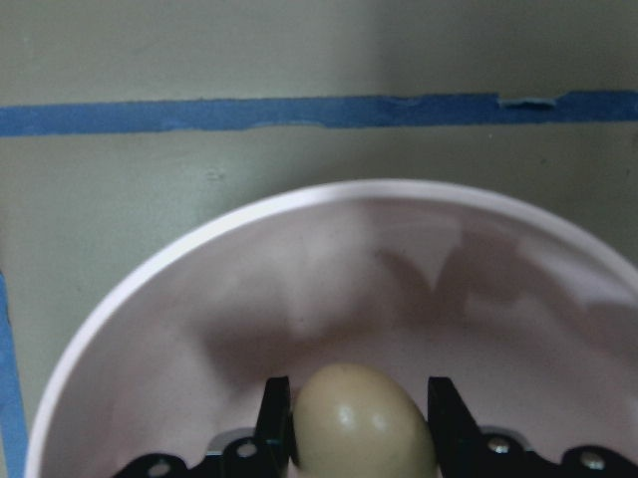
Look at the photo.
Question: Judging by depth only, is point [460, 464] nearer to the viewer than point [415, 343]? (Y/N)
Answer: Y

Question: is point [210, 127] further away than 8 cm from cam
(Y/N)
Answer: Y

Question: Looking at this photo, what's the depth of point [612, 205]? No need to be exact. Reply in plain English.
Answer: 16 cm.

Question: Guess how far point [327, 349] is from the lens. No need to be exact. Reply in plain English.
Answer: I'd say 16 cm.

